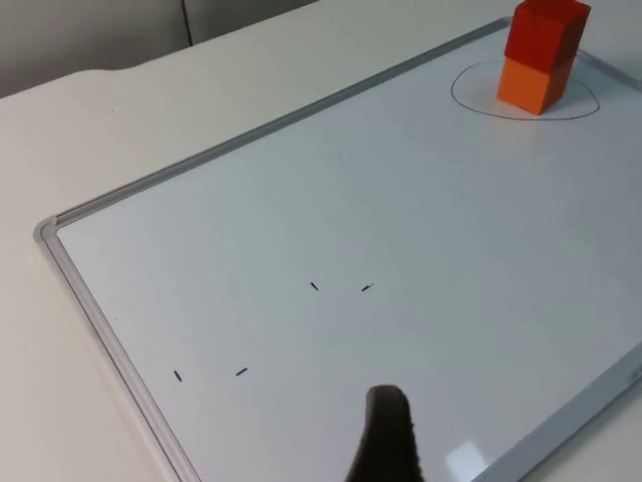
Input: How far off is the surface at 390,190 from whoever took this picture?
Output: 559 millimeters
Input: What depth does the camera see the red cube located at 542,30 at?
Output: 563 millimeters
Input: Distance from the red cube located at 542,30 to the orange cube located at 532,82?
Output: 53 millimeters
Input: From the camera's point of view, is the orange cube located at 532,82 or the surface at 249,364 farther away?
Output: The orange cube located at 532,82
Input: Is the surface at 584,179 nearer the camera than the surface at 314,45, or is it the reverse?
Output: The surface at 584,179
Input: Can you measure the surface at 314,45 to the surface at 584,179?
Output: 353 millimeters
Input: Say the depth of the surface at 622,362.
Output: 440 millimeters
